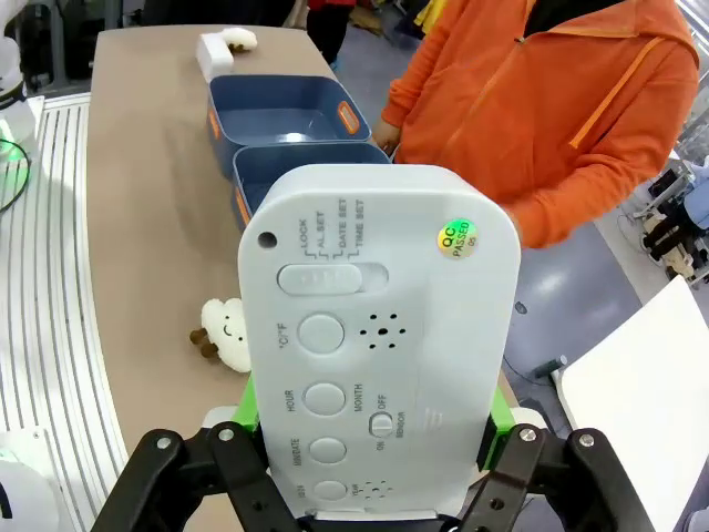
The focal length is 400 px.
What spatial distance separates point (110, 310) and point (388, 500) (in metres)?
0.495

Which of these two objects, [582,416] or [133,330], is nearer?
[133,330]

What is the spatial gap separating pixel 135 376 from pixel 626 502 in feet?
1.700

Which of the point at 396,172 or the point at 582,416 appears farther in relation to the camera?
the point at 582,416

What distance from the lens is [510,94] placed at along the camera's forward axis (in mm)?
605

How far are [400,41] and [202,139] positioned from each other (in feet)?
11.070

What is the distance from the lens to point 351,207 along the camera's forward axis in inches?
3.20

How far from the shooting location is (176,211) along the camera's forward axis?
587 mm

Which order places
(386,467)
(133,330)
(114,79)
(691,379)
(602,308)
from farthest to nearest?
(602,308)
(691,379)
(114,79)
(133,330)
(386,467)

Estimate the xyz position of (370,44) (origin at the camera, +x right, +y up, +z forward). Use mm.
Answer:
(133, 2008, 3132)

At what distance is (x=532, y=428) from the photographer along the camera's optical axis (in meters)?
0.096

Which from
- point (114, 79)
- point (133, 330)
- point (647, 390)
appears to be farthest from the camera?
point (647, 390)

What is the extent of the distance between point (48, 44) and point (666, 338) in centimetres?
281.0

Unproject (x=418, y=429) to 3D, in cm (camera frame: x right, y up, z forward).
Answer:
(1.7, -4.3, 10.4)

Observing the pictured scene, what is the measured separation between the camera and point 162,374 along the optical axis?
46.2 cm

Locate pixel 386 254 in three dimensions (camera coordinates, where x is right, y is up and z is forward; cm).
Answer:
(0.7, 0.4, 8.5)

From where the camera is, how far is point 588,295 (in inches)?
97.29

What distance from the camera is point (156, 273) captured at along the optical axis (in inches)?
20.71

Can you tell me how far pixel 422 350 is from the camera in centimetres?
9.4

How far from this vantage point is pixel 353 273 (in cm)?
8.6

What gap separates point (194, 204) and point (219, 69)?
1.130 ft

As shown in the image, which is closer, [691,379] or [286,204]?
[286,204]

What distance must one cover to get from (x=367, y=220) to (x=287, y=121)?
76.9cm
